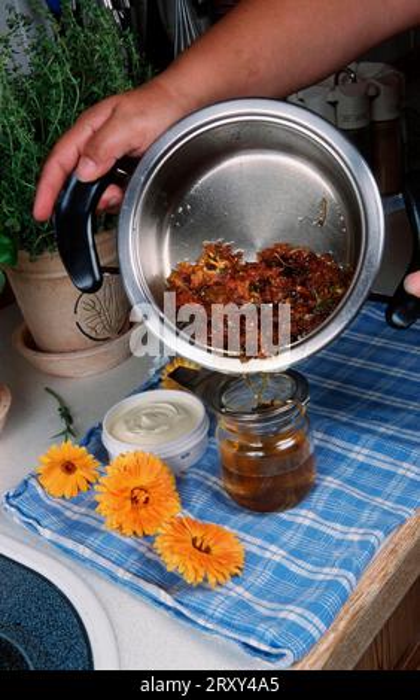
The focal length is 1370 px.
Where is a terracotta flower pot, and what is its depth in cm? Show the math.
Pixel: (67, 304)
Edges: (12, 288), (127, 316)
Size in pixels = sqrt((127 - 12)**2 + (316 - 288)**2) = 118 px
Actual size ~ 10.8 cm
Depth = focal length * actual size / size in pixels = 1370 * 10.8 / 118 = 125.4 cm
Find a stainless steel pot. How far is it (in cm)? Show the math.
Pixel: (237, 206)
Edges: (58, 236), (377, 191)
Size in pixels = sqrt((377 - 58)**2 + (236 - 191)**2) = 322 px
Actual size ~ 25.4 cm
Depth = focal length * actual size / size in pixels = 1370 * 25.4 / 322 = 108.1 cm
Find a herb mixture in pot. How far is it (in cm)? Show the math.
Pixel: (264, 282)
Edges: (170, 276), (346, 288)
Size in pixels = sqrt((346 - 170)**2 + (288 - 276)**2) = 176 px
Actual size ~ 13.9 cm
Depth = focal length * actual size / size in pixels = 1370 * 13.9 / 176 = 108.2 cm
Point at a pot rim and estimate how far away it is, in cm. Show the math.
Pixel: (359, 191)
Edges: (175, 349), (326, 122)
Size in pixels = sqrt((326 - 175)**2 + (349 - 122)**2) = 273 px
Actual size ~ 20.2 cm
Depth = focal length * actual size / size in pixels = 1370 * 20.2 / 273 = 101.4 cm
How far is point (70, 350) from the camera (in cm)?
128.4
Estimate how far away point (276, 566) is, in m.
0.998
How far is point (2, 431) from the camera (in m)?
1.216
